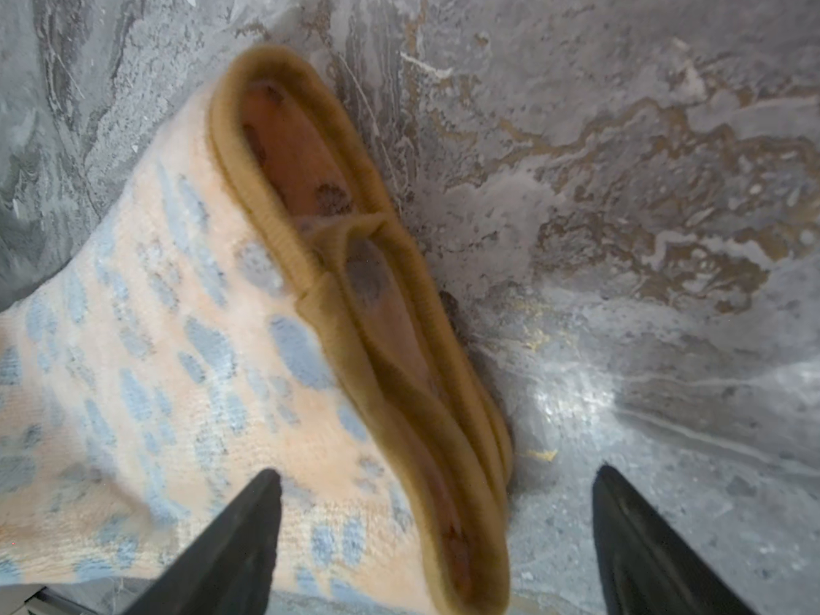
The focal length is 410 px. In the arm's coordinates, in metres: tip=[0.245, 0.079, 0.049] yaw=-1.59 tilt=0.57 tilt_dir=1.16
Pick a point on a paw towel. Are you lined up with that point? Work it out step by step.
Paw towel: pixel (129, 393)
Going straight down, the gripper lands at: (475, 430)
Offset right in the image ≈ -0.152 m
Offset up in the image ≈ -0.026 m, after correcting for the viewing angle (in raw pixels, the point is above the landing spot)
Image right, in the arm's axes = (cos(yaw), sin(yaw)) = (cos(-1.59), sin(-1.59)) = (-0.019, -1.000)
Image up, in the arm's axes = (-sin(yaw), cos(yaw)) = (1.000, -0.019)
Move = offset right × image right + offset up × image up = -0.152 × (-0.019, -1.000) + (-0.026) × (1.000, -0.019) = (-0.023, 0.152) m
Target = tip + move = (0.245, 0.079) + (-0.023, 0.152) = (0.222, 0.231) m
Distance to move = √((-0.023)² + 0.152²) = 0.154 m
Lined up (within 0.02 m)? 0.154 ≥ 0.02, so no
